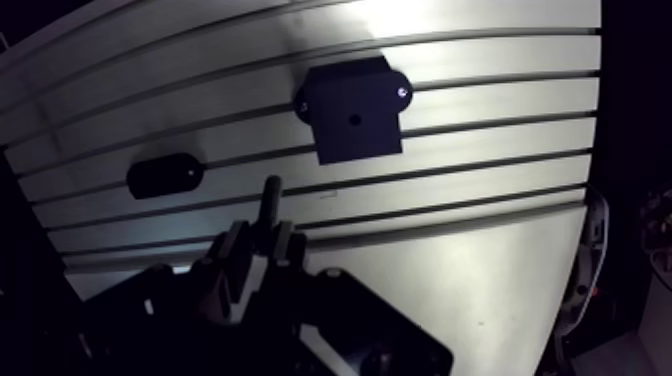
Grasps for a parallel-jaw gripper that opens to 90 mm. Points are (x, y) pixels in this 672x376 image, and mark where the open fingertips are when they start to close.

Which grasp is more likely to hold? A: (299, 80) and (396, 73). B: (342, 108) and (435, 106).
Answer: A

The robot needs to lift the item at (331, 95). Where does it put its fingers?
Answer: [[304, 115], [402, 101]]

